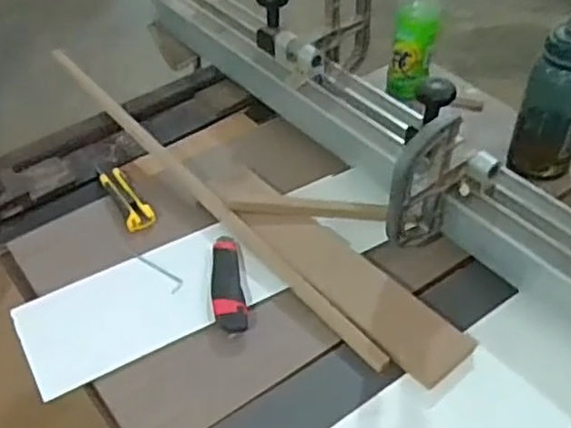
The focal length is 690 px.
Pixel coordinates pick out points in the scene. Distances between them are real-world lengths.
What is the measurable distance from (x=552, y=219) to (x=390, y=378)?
0.859 feet

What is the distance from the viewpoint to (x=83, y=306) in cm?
82.8

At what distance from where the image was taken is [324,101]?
0.977 metres

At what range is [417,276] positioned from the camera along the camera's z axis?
34.71 inches

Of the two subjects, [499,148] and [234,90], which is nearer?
[499,148]

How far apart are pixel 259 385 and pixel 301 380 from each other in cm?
4.8

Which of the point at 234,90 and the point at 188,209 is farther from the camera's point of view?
the point at 234,90

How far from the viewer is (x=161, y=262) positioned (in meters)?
0.873

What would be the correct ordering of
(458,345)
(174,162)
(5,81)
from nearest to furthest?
1. (458,345)
2. (174,162)
3. (5,81)

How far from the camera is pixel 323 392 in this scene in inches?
29.72

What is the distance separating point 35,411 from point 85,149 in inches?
31.66

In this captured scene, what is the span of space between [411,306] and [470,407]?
134mm

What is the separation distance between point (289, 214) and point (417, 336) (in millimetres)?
246

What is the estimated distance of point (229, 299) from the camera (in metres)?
0.822

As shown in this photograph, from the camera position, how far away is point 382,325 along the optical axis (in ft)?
2.592

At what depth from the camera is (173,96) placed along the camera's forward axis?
3.628ft

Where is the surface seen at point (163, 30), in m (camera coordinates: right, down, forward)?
(-0.217, -0.327, 1.218)

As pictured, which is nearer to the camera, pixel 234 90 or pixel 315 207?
pixel 315 207

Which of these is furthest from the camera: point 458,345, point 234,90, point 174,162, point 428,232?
point 234,90

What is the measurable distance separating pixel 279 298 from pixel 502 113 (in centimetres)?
50.2

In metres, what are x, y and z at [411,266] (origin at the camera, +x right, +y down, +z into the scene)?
(0.160, 0.067, 0.883)

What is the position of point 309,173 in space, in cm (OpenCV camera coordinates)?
(3.6, -6.1, 104.1)

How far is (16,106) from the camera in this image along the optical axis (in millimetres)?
2514
